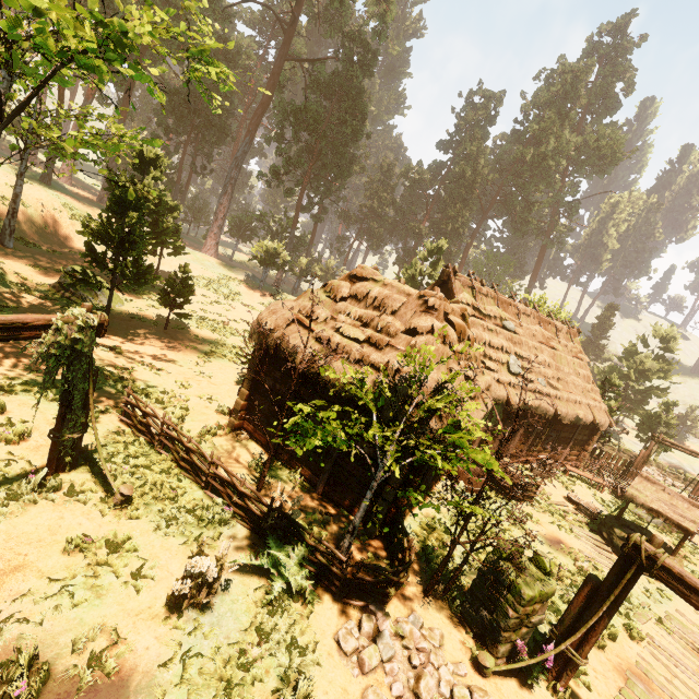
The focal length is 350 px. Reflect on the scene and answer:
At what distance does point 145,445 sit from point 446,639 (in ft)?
28.2

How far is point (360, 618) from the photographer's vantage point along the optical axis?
665 centimetres

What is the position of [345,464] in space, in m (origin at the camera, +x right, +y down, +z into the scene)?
(-0.11, 3.24, 9.81)

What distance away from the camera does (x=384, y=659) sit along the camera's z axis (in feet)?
20.0

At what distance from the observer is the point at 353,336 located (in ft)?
31.7

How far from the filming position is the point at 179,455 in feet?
29.0

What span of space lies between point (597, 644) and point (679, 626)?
14.8ft

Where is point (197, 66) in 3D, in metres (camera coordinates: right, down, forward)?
(-4.50, -8.37, 10.32)

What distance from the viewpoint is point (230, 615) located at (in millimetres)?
6016

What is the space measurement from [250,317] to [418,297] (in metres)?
20.4

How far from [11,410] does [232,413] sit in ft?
18.3

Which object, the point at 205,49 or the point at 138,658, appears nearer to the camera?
the point at 138,658

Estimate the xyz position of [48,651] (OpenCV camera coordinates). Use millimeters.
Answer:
(-4113, 4128, 4777)

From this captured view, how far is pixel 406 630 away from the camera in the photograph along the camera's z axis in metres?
6.52

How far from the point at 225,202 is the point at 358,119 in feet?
63.4

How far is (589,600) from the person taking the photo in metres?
6.88

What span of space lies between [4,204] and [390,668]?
1335 inches

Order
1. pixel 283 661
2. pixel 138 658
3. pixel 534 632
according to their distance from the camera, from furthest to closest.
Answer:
pixel 534 632
pixel 283 661
pixel 138 658

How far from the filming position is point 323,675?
18.5ft

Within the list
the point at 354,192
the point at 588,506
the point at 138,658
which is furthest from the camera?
the point at 354,192

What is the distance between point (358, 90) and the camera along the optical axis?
40.6 m

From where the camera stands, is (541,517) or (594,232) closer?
(541,517)

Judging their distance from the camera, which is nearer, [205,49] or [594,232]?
[205,49]
